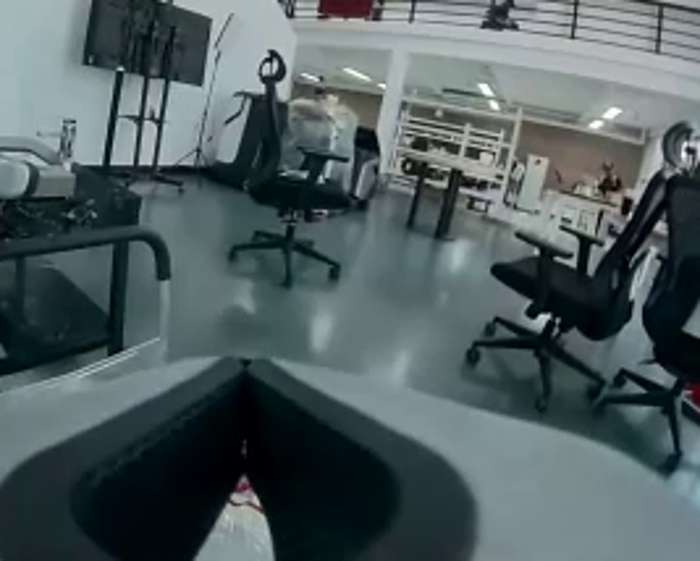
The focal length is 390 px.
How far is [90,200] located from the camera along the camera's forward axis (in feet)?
3.10

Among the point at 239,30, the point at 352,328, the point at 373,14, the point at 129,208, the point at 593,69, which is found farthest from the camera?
the point at 373,14

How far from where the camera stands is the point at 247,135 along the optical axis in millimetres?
3746

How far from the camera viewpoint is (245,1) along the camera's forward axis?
11.549ft

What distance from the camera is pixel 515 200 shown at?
6.45 m

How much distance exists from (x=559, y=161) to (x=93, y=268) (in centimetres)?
703.1

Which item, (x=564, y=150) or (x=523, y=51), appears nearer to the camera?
(x=523, y=51)

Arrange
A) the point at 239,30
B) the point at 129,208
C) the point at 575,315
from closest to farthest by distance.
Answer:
the point at 129,208 < the point at 575,315 < the point at 239,30

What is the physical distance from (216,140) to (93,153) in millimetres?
1449

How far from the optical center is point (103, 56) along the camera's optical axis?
2327 mm

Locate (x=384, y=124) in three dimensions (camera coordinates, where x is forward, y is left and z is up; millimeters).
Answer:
(6018, -611, 2410)

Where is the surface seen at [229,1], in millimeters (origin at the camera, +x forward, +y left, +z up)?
(3321, 1177, 2900)

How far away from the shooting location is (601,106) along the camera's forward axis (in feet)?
18.76

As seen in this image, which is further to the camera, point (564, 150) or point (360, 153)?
point (564, 150)

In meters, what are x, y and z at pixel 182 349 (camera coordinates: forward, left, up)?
(1.378, 0.585, -0.272)

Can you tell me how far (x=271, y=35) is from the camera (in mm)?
4146

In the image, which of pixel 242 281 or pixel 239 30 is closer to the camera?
pixel 242 281

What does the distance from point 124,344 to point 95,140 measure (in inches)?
93.48

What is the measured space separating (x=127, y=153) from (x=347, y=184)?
216.0 centimetres

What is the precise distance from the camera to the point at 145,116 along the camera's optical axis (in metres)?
2.86

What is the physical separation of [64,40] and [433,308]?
3.21m

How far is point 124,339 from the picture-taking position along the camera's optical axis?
1302 millimetres

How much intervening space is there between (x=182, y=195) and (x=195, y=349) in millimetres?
2162
